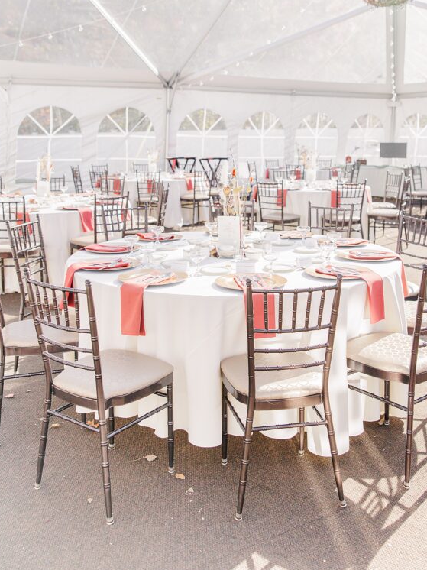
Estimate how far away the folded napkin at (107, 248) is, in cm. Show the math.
Edge pixels: (86, 246), (131, 249)
Physical size ≈ 31.3 cm
Apparent size = √((131 - 86)² + (249 - 246)²) = 45 px
Focal length ≈ 540 px
Distance = focal length × physical size / apparent size = 540 × 31.3 / 45 = 375.6 cm
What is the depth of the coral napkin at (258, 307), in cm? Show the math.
Edge pixels: (245, 276), (267, 338)
Physical size ≈ 33.7 cm
Apparent size = √((267 - 245)² + (338 - 276)²) = 66 px
Distance = focal length × physical size / apparent size = 540 × 33.7 / 66 = 275.7 cm
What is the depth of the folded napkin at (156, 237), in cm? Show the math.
Edge pixels: (137, 236), (176, 238)
Physical size ≈ 30.1 cm
Apparent size = √((176 - 137)² + (238 - 236)²) = 39 px
Distance = focal length × physical size / apparent size = 540 × 30.1 / 39 = 416.8 cm
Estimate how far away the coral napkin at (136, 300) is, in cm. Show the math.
Edge pixels: (144, 274), (144, 335)
Physical size ≈ 31.8 cm
Apparent size = 335 - 274 = 61 px
Distance = focal length × physical size / apparent size = 540 × 31.8 / 61 = 281.5 cm
